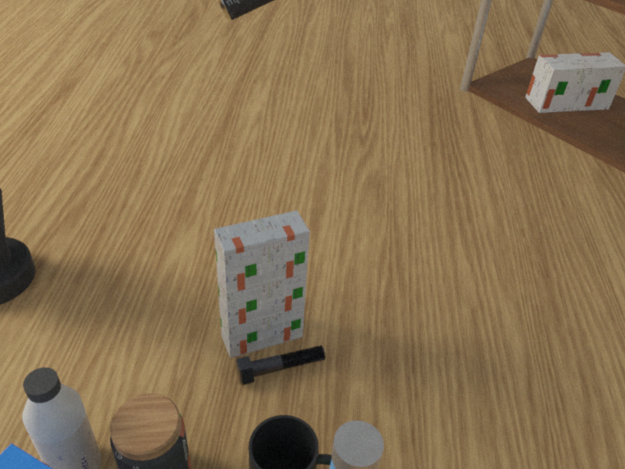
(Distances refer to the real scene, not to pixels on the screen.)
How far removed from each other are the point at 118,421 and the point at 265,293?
0.718 feet

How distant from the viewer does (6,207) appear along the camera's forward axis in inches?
37.82

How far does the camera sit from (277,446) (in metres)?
0.65

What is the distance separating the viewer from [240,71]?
4.418 ft

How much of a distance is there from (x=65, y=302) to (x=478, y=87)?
955 mm

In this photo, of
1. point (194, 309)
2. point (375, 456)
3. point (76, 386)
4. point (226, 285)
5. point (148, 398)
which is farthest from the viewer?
point (194, 309)

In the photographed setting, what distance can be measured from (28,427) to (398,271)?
1.755ft

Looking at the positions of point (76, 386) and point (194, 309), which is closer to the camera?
point (76, 386)

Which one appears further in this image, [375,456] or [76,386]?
[76,386]

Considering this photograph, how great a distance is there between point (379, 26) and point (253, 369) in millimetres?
1125

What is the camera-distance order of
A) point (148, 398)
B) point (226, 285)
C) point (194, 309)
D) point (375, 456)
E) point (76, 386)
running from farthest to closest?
point (194, 309) > point (76, 386) > point (226, 285) > point (148, 398) > point (375, 456)

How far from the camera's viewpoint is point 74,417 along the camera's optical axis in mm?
572

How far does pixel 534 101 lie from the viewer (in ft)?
4.15

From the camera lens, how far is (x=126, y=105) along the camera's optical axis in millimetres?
1213

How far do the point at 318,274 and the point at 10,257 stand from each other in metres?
0.43

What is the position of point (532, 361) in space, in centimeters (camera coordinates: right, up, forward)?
(28.8, -16.6, 79.1)

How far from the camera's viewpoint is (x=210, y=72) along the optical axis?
52.61 inches

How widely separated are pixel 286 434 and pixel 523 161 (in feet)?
2.45

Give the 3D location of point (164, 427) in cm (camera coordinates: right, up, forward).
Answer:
(-14.0, -18.3, 57.0)

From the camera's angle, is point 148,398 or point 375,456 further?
point 148,398

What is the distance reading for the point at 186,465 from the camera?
2.023 ft

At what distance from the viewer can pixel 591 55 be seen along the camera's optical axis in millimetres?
1245

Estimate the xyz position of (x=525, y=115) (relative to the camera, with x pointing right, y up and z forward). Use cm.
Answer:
(43.8, 24.4, 124.7)
